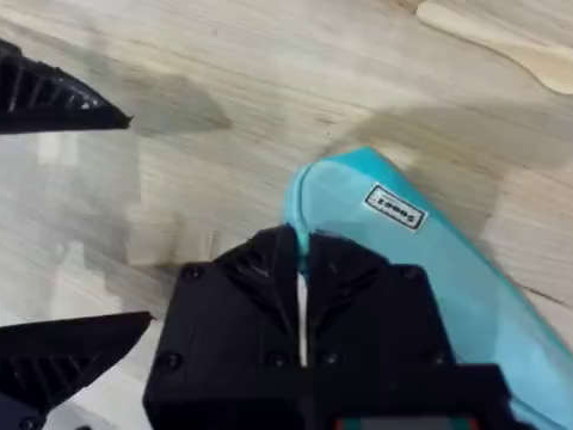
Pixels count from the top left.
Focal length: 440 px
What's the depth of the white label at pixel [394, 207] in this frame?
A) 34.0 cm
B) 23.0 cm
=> B
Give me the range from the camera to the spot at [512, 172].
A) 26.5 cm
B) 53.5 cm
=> A
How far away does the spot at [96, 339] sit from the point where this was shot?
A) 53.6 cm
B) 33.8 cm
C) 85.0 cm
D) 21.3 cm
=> D
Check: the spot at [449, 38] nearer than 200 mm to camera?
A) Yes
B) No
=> B
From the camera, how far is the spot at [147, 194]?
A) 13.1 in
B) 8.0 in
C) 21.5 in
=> A
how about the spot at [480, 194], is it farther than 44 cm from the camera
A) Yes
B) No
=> B
